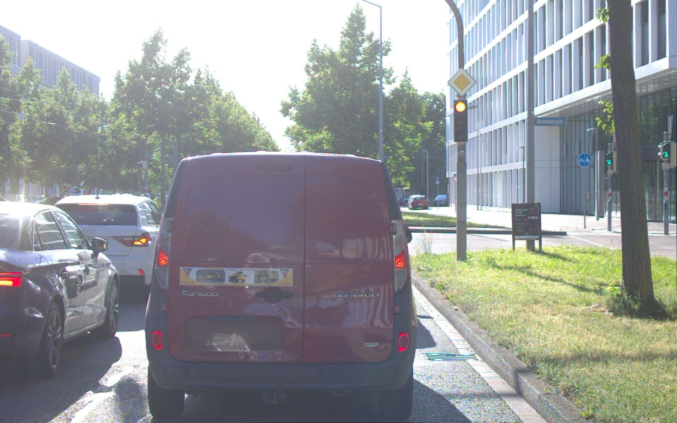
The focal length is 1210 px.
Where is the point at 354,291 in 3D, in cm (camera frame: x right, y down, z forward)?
(11, 52, 751)

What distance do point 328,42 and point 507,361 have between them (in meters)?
59.8

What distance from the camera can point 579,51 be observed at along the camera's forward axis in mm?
70234

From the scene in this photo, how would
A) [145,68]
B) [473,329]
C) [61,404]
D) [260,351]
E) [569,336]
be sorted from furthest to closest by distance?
[145,68], [473,329], [569,336], [61,404], [260,351]

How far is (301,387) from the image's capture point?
7404 millimetres

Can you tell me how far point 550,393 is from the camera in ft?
28.3

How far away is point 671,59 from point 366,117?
1950 centimetres

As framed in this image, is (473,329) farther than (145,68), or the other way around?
(145,68)

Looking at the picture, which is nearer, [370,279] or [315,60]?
[370,279]

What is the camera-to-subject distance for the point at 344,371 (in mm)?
7491

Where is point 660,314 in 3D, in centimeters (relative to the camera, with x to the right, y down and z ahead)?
(361, 119, 1345)

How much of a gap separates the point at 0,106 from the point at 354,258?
209 feet

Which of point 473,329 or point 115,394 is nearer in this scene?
point 115,394

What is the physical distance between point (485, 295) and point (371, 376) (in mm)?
8788

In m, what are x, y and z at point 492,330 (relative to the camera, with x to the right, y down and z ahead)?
(1.62, 1.27, 12.54)

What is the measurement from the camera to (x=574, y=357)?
1018cm

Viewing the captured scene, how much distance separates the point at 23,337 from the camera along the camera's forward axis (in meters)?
8.98

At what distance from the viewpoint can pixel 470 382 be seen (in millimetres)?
10008

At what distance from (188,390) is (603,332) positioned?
5741 millimetres

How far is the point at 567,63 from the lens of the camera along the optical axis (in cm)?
7314

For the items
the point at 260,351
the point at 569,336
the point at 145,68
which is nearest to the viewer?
the point at 260,351

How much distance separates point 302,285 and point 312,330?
0.92 ft

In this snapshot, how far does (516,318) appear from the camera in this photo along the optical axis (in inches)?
513
